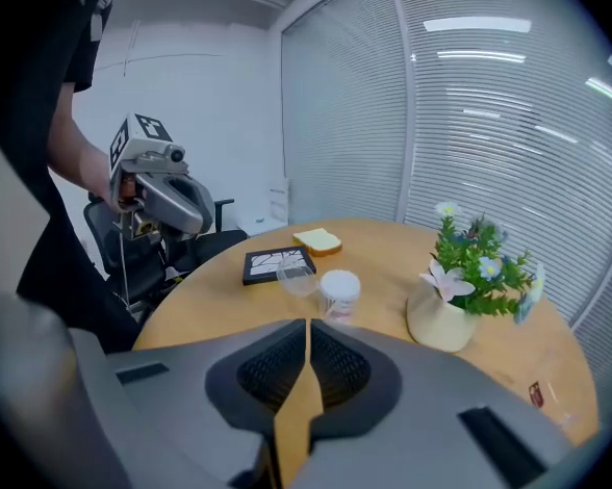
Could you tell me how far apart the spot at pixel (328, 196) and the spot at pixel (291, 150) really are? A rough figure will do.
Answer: 57 cm
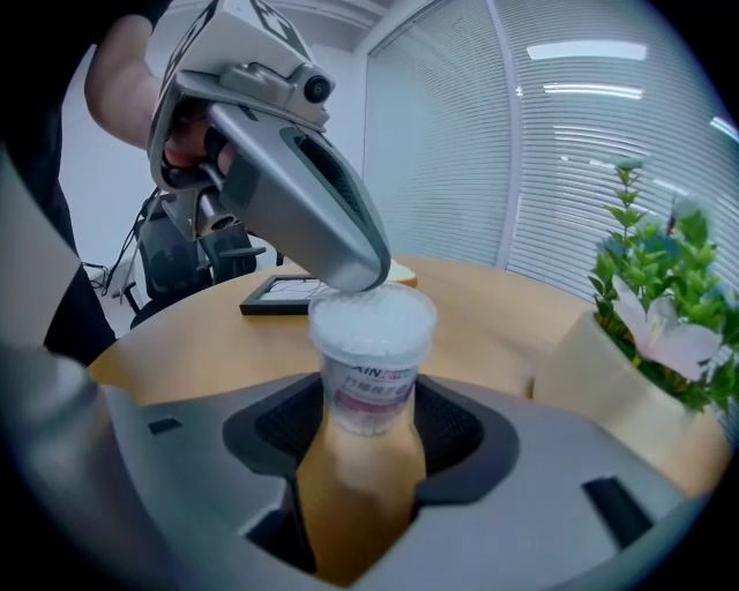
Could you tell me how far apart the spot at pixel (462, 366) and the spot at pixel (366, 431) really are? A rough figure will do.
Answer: 10 cm
